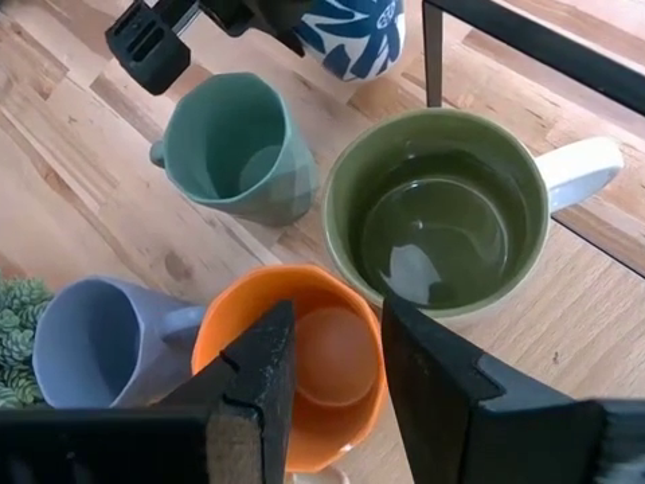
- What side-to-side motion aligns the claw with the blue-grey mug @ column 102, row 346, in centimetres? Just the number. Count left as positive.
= 16
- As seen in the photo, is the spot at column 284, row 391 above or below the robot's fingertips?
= Below
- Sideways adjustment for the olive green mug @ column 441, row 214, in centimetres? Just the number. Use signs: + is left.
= -8
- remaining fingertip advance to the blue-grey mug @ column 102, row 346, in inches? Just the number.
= 7
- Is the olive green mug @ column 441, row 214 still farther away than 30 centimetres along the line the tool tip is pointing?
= No
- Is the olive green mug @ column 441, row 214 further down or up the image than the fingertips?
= Up
